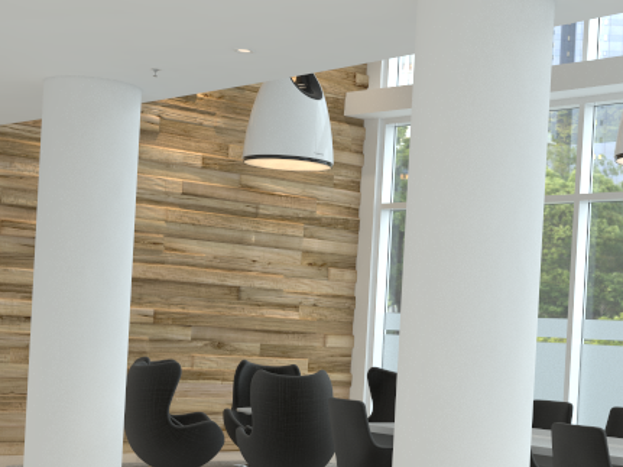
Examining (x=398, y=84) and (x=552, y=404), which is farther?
(x=398, y=84)

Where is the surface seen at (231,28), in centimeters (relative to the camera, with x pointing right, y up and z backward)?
(-42, 111, -720)

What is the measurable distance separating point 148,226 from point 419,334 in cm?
938

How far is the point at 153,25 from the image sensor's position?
7.28 meters

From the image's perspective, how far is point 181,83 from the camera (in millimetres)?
8894

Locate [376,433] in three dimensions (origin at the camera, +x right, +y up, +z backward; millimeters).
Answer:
(543, -1674, -10676)

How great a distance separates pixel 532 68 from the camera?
5.93 meters

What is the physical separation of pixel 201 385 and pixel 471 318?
9.80 m

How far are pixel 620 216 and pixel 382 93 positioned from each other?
369 centimetres

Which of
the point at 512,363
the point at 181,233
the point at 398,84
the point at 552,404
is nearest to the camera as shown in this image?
the point at 512,363

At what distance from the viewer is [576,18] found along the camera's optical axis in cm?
643

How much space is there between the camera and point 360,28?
698cm

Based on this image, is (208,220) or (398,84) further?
(398,84)

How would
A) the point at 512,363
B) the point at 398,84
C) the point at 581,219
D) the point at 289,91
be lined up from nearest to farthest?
the point at 512,363, the point at 289,91, the point at 581,219, the point at 398,84

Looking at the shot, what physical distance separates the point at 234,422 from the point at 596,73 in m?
5.35

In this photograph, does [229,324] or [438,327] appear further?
[229,324]

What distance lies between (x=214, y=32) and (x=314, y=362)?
9.35m

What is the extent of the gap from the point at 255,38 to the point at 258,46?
21 centimetres

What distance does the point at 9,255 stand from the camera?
14.0m

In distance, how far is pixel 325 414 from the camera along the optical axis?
36.1 ft

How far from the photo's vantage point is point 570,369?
1408 centimetres

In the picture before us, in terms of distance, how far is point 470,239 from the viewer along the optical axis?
5.80 m

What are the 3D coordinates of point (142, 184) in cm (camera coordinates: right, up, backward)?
(-190, 54, -1491)
